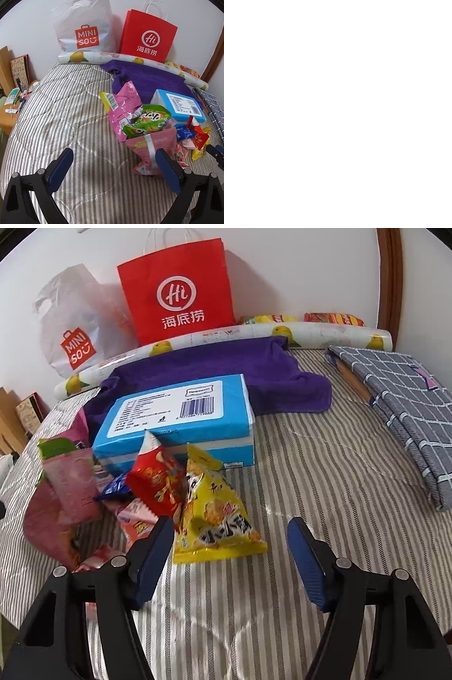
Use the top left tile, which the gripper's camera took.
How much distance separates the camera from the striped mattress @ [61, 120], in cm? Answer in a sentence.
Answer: The distance between the lens and the striped mattress @ [61, 120] is 21.1cm.
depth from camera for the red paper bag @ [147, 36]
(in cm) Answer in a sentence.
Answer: The camera sees the red paper bag @ [147, 36] at a depth of 35.5cm.
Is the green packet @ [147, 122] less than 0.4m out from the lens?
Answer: yep
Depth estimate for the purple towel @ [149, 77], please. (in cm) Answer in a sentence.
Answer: In this image, the depth of the purple towel @ [149, 77] is roughly 39.7cm.
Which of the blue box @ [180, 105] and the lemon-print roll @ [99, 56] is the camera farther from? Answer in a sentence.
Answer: Ranking the blue box @ [180, 105] and the lemon-print roll @ [99, 56] by depth, the farther comes out as the lemon-print roll.
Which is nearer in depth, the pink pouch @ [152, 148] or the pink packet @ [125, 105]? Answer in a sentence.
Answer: Between the pink pouch @ [152, 148] and the pink packet @ [125, 105], the one closer to the camera is the pink pouch.
